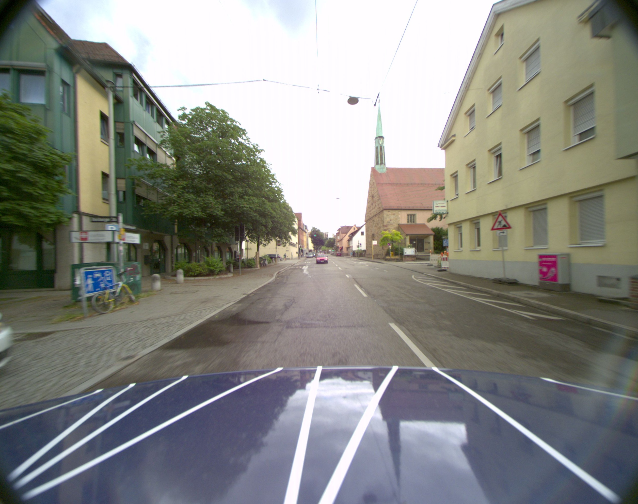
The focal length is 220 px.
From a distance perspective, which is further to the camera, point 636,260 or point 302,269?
point 302,269

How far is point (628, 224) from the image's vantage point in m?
5.65

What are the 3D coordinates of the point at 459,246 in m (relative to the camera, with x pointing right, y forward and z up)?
(8.35, 13.41, 0.48)

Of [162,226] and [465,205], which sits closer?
[465,205]

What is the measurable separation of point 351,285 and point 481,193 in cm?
765

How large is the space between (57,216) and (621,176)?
17.1 meters

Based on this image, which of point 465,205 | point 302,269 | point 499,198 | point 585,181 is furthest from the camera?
point 302,269

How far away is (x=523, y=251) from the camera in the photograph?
8684mm

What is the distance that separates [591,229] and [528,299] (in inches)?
105

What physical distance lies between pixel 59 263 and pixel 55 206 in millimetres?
3242

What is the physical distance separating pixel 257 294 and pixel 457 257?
11.4 m

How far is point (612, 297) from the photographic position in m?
6.03

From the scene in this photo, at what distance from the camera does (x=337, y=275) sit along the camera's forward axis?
15.8 metres

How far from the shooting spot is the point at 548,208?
777cm

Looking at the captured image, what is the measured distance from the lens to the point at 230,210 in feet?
47.0

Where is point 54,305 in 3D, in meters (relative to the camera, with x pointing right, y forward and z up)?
(-9.29, 7.83, -1.79)

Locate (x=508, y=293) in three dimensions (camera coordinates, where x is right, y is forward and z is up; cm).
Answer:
(678, 809, -140)

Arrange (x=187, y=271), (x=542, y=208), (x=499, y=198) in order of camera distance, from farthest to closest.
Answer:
(x=187, y=271)
(x=499, y=198)
(x=542, y=208)

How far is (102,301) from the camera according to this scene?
6.35m

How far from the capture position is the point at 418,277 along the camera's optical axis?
1408cm

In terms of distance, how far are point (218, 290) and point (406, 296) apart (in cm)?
833

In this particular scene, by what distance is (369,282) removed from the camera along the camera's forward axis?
40.2 ft
